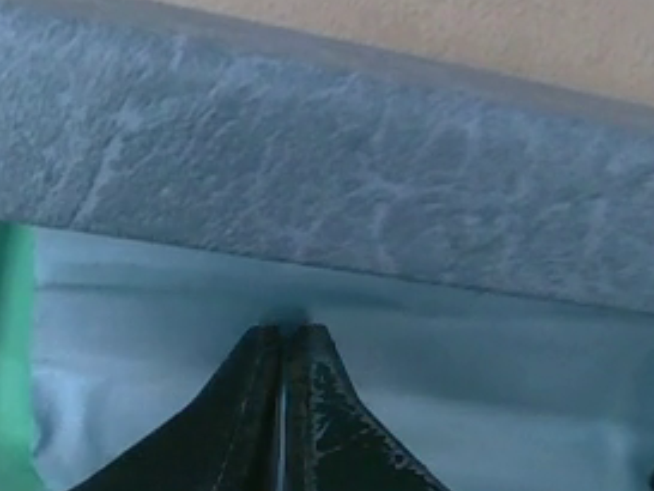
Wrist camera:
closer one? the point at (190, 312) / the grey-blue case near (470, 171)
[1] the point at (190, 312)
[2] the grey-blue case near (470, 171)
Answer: [2]
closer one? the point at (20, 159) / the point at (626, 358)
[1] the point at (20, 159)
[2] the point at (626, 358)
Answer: [1]
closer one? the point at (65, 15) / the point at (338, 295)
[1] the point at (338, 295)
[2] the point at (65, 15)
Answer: [2]
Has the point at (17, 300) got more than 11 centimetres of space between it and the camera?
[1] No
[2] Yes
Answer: [2]
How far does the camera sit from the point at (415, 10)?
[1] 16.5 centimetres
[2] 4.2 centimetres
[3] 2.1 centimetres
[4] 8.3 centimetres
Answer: [1]
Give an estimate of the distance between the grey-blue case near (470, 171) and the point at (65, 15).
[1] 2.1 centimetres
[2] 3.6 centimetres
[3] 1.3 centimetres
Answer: [2]
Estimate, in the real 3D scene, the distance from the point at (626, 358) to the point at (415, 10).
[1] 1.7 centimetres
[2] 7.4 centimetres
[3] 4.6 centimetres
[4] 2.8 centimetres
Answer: [2]
